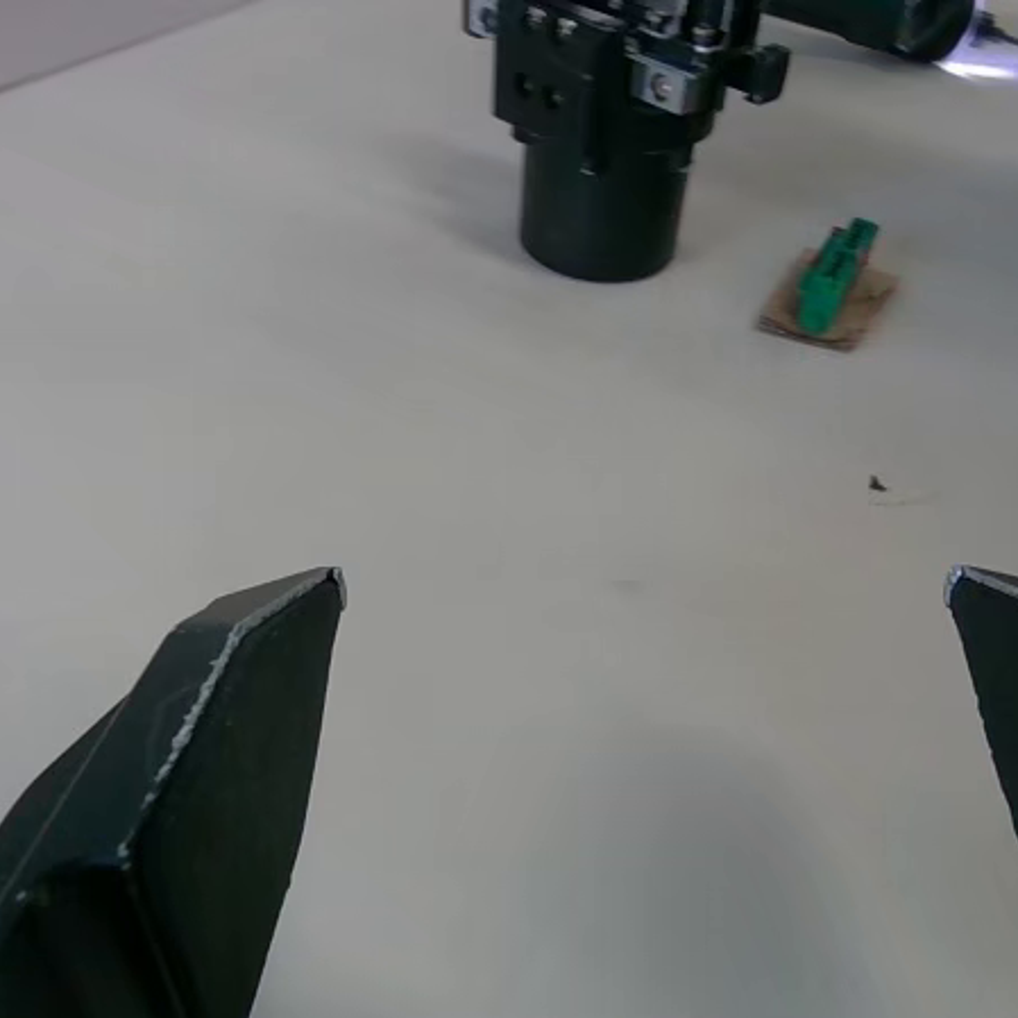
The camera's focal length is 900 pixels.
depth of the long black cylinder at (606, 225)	25.0 centimeters.
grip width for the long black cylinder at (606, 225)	4.5 centimeters.
